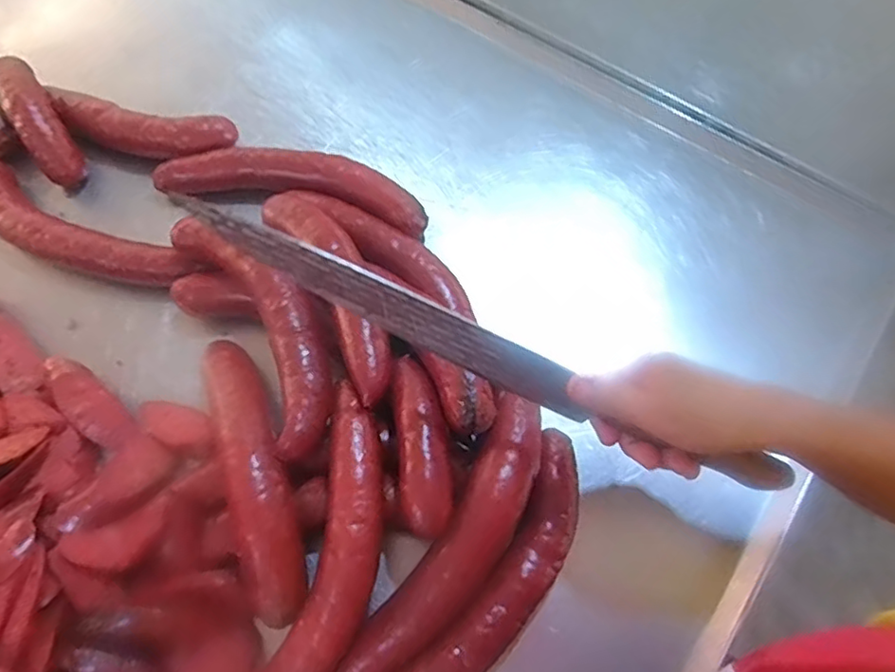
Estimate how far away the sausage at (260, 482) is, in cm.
43.0
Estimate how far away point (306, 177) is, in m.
0.548
